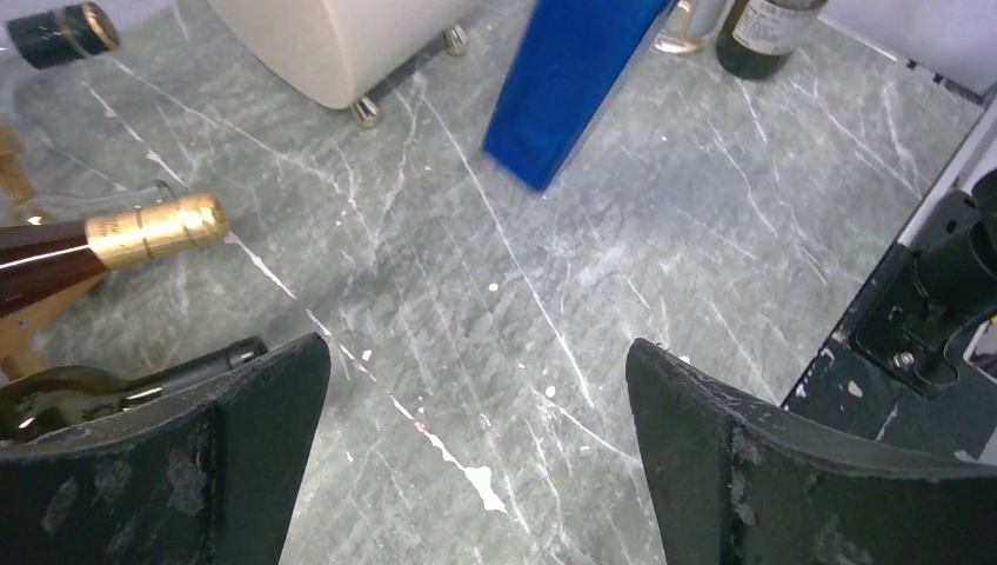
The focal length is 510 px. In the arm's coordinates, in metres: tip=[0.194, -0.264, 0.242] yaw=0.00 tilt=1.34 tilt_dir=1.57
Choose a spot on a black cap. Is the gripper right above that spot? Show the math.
Black cap: pixel (67, 34)
Spot straight below the gripper: (476, 454)
Gap right in the picture ≈ -0.259 m
Gap up in the picture ≈ 0.221 m
Picture right, in the arm's axes = (cos(yaw), sin(yaw)) = (cos(0.00), sin(0.00)) = (1.000, 0.000)
Picture up, in the arm's axes = (-sin(yaw), cos(yaw)) = (0.000, 1.000)
Move = gap right * picture right + gap up * picture up = -0.259 * (1.000, 0.000) + 0.221 * (0.000, 1.000) = (-0.259, 0.221) m
Target = tip + move = (0.194, -0.264) + (-0.259, 0.221) = (-0.065, -0.043) m
Distance to move = sqrt((-0.259)^2 + 0.221^2) = 0.340 m
Lined up (within 0.02 m)? 0.340 >= 0.02, so no
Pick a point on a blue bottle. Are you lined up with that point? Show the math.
Blue bottle: pixel (587, 34)
Spot straight below the gripper: (476, 454)
Gap right in the picture ≈ 0.054 m
Gap up in the picture ≈ 0.193 m
Picture right, in the arm's axes = (cos(yaw), sin(yaw)) = (cos(0.00), sin(0.00)) = (1.000, 0.000)
Picture up, in the arm's axes = (-sin(yaw), cos(yaw)) = (0.000, 1.000)
Move = gap right * picture right + gap up * picture up = 0.054 * (1.000, 0.000) + 0.193 * (0.000, 1.000) = (0.054, 0.193) m
Target = tip + move = (0.194, -0.264) + (0.054, 0.193) = (0.248, -0.071) m
Distance to move = sqrt(0.054^2 + 0.193^2) = 0.200 m
Lined up (within 0.02 m)? 0.200 >= 0.02, so no
